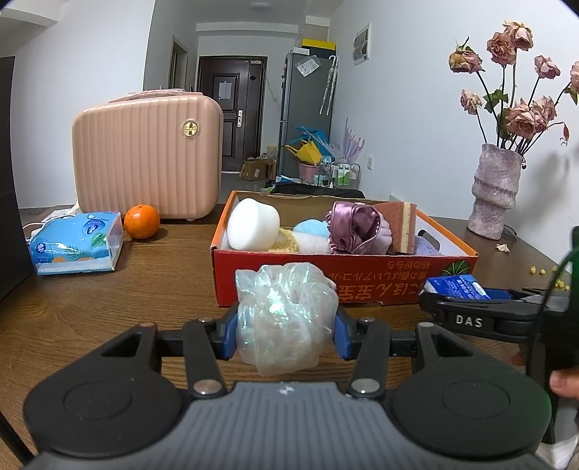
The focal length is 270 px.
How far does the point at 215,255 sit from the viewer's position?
25.0 cm

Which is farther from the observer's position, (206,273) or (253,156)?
(253,156)

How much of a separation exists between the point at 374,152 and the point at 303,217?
1.509 metres

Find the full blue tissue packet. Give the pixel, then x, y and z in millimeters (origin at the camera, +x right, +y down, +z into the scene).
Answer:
(76, 244), at (-277, 3, 275)

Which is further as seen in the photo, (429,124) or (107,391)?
(429,124)

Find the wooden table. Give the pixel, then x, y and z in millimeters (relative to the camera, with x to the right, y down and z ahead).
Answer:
(109, 307), at (-200, 74, 248)

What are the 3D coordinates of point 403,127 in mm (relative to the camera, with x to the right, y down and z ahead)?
(660, -655, 1349)

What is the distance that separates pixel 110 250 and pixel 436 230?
0.478 metres

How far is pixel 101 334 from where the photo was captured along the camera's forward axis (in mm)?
211

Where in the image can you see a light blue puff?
(311,228)

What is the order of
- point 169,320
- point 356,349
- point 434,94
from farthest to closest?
1. point 434,94
2. point 169,320
3. point 356,349

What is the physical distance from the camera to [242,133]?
4321 millimetres

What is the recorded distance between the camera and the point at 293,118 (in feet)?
9.022

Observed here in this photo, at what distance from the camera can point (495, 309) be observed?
135 mm

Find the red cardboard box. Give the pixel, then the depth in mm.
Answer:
(344, 277), 272 mm

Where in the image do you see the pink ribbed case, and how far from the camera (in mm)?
(145, 159), 411 mm

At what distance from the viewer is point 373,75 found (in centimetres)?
166.3

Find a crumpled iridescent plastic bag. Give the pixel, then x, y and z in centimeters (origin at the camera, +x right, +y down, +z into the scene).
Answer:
(284,318), at (-0.2, 3.3, 11.5)

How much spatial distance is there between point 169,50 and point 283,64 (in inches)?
81.14

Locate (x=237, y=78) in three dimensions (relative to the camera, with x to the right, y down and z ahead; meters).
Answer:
(-0.838, -2.738, 3.878)

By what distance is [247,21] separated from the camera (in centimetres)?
317.7

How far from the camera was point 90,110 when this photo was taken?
1.150 feet

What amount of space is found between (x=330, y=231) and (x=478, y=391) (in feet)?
0.839
